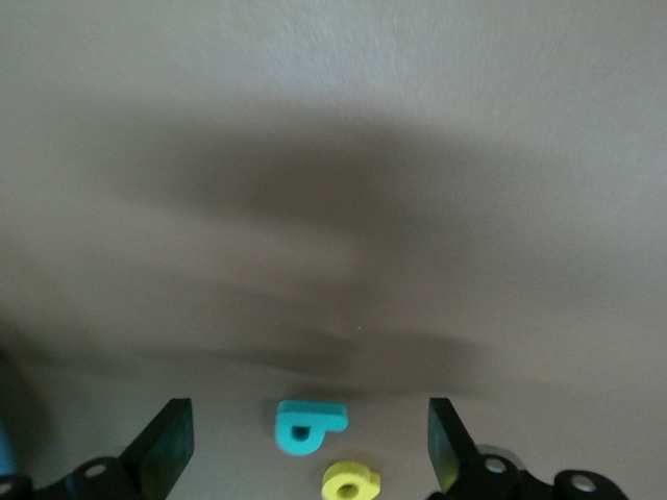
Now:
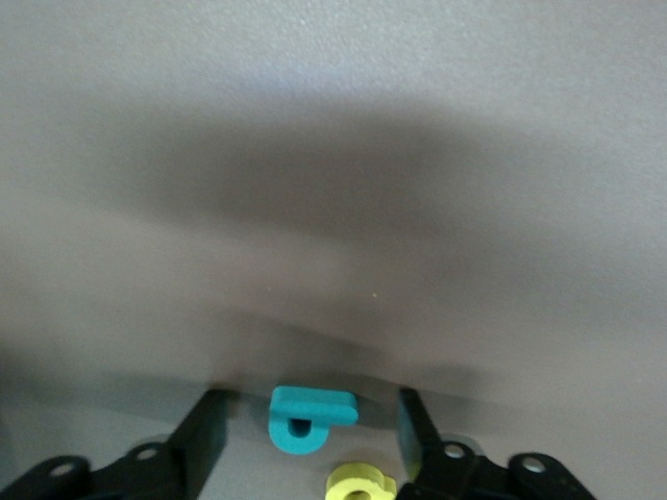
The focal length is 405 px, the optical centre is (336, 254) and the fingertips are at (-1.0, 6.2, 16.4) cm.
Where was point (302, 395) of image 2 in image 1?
[305, 407]
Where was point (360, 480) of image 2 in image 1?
[350, 475]
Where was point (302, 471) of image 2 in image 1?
[301, 468]
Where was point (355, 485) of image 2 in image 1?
[347, 479]
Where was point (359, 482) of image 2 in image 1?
[349, 477]
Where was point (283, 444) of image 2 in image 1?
[287, 446]
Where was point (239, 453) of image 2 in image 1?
[239, 445]
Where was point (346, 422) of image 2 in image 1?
[338, 428]
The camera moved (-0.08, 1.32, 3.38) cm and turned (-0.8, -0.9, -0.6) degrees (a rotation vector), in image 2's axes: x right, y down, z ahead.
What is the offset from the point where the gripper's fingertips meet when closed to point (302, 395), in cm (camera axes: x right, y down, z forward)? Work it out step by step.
Same point in image 1: (305, 407)
Lens distortion: small
Without the rotation = (305, 407) rotated by (0.8, 0.9, 0.6) degrees = (310, 400)
Parallax in x = 310 - 302 = 8 px, too small to triangulate
Estimated depth: about 14.5 cm
Right of the camera = (x - centre x) * depth / focal length = (302 - 336) * 14.5 / 405 = -1.2 cm
Down from the camera = (y - centre y) * depth / focal length = (395 - 254) * 14.5 / 405 = 5.0 cm
Offset = (right, down, depth) - fingertips = (-1.2, 5.0, 14.5) - (-1.0, 6.2, 16.4) = (-0.2, -1.2, -1.9) cm
Would closing now pinch that exact spot? maybe
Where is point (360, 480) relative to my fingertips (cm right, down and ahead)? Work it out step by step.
Same point in image 1: (350, 475)
Lens distortion: small
Without the rotation = (350, 475) rotated by (0.8, 0.9, 0.6) degrees = (354, 468)
Parallax in y = 468 - 480 = -12 px
Pixels from centre = 468 - 254 = 214 px
Depth = (focal length * move down - pixels from centre * move ahead) / parallax = (405 * 1.32 - 214 * 3.38) / (-12) = (534.6 - 723.32) / (-12) = -188.72 / (-12) = 15.7 cm
Right of the camera = (x - centre x) * depth / focal length = (360 - 336) * 15.7 / 405 = 0.9 cm
Down from the camera = (y - centre y) * depth / focal length = (480 - 254) * 15.7 / 405 = 8.8 cm
Offset = (right, down, depth) - fingertips = (0.9, 8.8, 15.7) - (-1.0, 6.2, 16.4) = (1.9, 2.6, -0.7) cm
Would closing now pinch that exact spot? no
